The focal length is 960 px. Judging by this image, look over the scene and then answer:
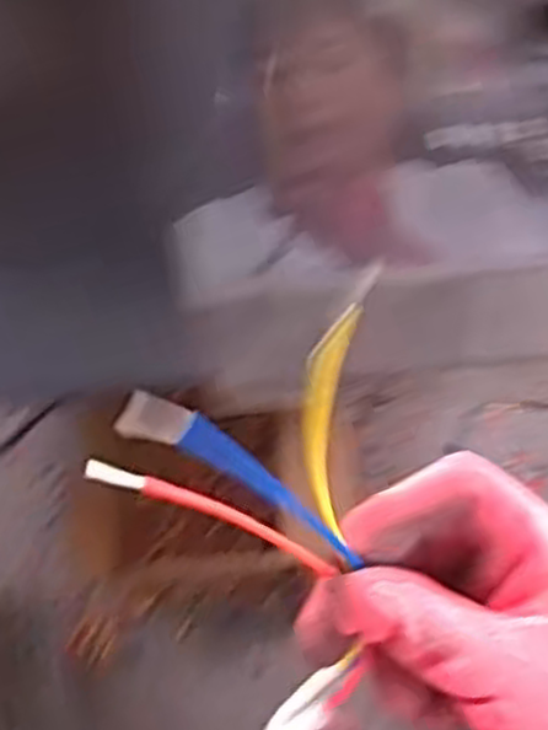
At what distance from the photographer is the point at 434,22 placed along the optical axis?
72.7 cm

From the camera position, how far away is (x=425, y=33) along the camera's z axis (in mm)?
733

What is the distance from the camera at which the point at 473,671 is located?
0.272 m

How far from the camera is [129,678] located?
1.328 metres

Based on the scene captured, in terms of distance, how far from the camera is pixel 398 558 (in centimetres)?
27.9

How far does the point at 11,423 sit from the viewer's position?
1422mm

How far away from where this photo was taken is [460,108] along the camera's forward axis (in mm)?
757

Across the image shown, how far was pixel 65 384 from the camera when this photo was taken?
0.799 metres

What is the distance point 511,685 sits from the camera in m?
0.271
